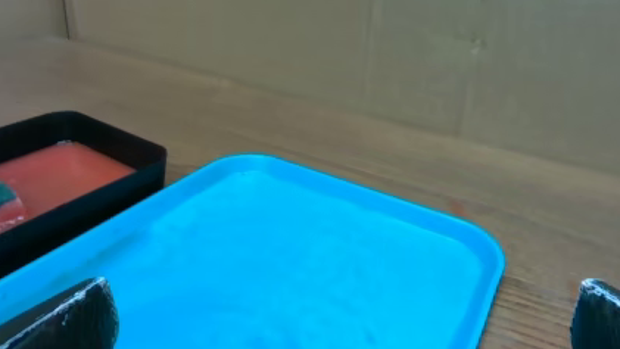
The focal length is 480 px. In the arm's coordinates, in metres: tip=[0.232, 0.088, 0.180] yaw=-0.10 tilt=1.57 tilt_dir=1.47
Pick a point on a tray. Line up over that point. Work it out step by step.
Tray: at (302, 286)
Going straight down, the gripper lands: below the picture
Offset right in the picture ≈ -0.018 m
Offset up in the picture ≈ 0.202 m
Picture right, in the arm's axes = (cos(yaw), sin(yaw)) = (cos(-0.10), sin(-0.10)) = (0.995, -0.100)
Picture up, in the arm's axes = (-sin(yaw), cos(yaw)) = (0.100, 0.995)
Move = offset right × picture right + offset up × picture up = -0.018 × (0.995, -0.100) + 0.202 × (0.100, 0.995) = (0.002, 0.203) m
New position = tip + move = (0.232, 0.088) + (0.002, 0.203) = (0.234, 0.291) m
Length of the move = √(0.002² + 0.203²) = 0.203 m
Already lined up (within 0.02 m)? 0.203 ≥ 0.02, so no
